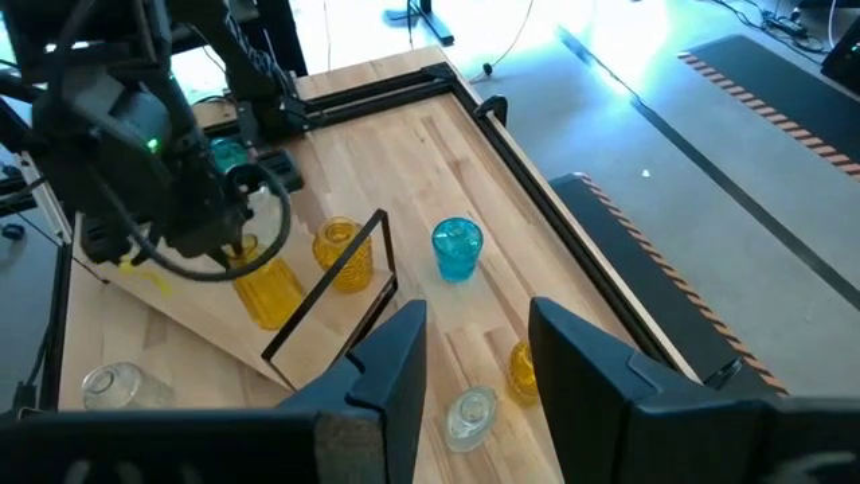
Q1. How far the fingers are from the amber vase located at (339, 230)? Answer in centimetres.
A1. 44.3 cm from the fingertips.

